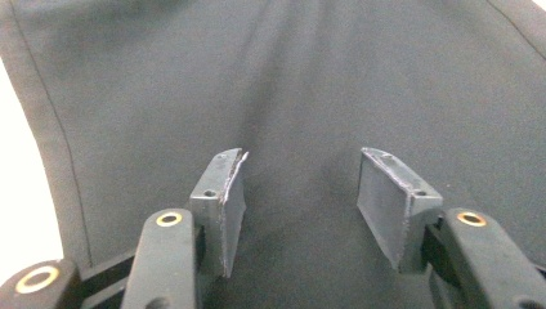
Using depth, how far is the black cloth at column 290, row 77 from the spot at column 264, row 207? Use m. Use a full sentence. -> The direct distance between the black cloth at column 290, row 77 and the spot at column 264, row 207 works out to 0.080 metres.
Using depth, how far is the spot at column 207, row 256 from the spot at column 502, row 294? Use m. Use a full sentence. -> The direct distance between the spot at column 207, row 256 and the spot at column 502, row 294 works out to 0.060 metres.
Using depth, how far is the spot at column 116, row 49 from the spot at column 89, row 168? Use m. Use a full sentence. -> The direct distance between the spot at column 116, row 49 and the spot at column 89, row 168 works out to 0.086 metres.
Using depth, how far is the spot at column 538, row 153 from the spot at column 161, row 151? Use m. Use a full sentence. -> The direct distance between the spot at column 538, row 153 and the spot at column 161, row 151 works out to 0.174 metres.
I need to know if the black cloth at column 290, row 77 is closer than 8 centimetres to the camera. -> No.
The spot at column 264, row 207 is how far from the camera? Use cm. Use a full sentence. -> From where the picture was taken, the spot at column 264, row 207 is about 10.0 centimetres away.
